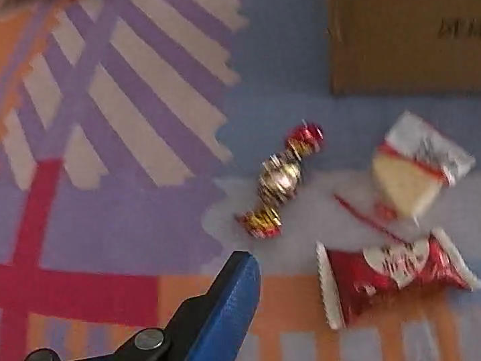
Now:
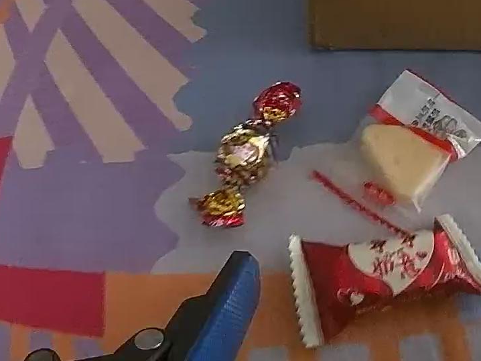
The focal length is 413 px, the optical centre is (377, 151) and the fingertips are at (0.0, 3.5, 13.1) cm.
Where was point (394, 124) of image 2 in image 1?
[398, 156]
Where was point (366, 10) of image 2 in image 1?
[376, 64]
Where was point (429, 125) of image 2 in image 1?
[426, 157]
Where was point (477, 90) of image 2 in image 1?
[467, 127]
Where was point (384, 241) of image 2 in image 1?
[390, 247]
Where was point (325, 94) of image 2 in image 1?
[342, 132]
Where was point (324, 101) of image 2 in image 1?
[341, 137]
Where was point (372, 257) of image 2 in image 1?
[382, 259]
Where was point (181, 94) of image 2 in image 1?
[222, 130]
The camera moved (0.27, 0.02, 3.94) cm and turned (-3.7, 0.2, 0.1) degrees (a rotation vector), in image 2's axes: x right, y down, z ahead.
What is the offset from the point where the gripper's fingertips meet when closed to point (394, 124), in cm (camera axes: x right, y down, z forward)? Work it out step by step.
Match in image 1: (398, 156)
Lens distortion: small
With the camera's turn undone = (398, 156) rotated by (3.7, -0.2, -0.1) degrees = (397, 129)
Disparity in y = 129 - 124 = 5 px, too small to triangulate
Estimated depth ≈ 15.8 cm
Right of the camera = (x - centre x) * depth / focal length = (394 - 377) * 15.8 / 413 = 0.7 cm
Down from the camera = (y - centre y) * depth / focal length = (124 - 151) * 15.8 / 413 = -1.0 cm
Offset = (right, down, depth) - fingertips = (0.7, -1.0, 15.8) - (0.0, 3.5, 13.1) = (0.7, -4.5, 2.7) cm
Would closing now pinch that exact spot? no
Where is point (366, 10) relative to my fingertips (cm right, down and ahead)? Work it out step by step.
Match in image 1: (376, 64)
Lens distortion: too large to triangulate
Estimated depth ≈ 16.2 cm
Right of the camera ≈ -0.4 cm
Down from the camera ≈ -5.8 cm
Offset = (right, down, depth) - fingertips = (-0.4, -5.8, 16.2) - (0.0, 3.5, 13.1) = (-0.4, -9.3, 3.1) cm
Would closing now pinch that exact spot? no
